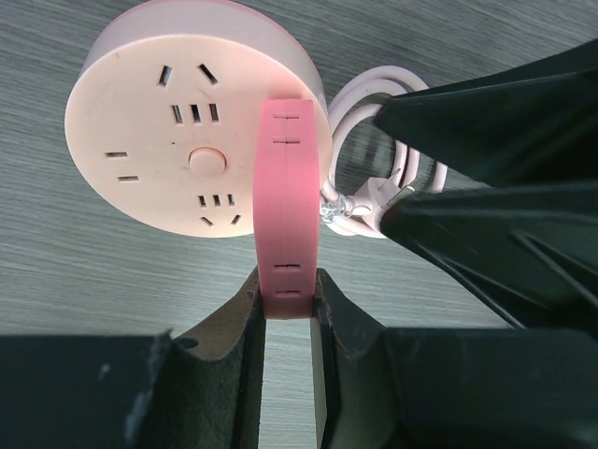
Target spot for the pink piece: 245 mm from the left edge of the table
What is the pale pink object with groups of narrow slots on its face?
It is a power strip with several electrical outlets.
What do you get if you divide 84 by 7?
Dividing 84 by 7 gives 12.
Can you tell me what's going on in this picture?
Dark gripper fingers reach in over a grey wood-grain surface, with a bright pink rectangular piece between the lower ones. Behind it lies a round, pale pink power strip with its cord coiled beside it.
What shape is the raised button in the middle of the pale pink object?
Round
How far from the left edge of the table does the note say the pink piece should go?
245 mm
Distance of the spot @ <288, 196> from the lens? Give it in mm. A rough figure will do.
99
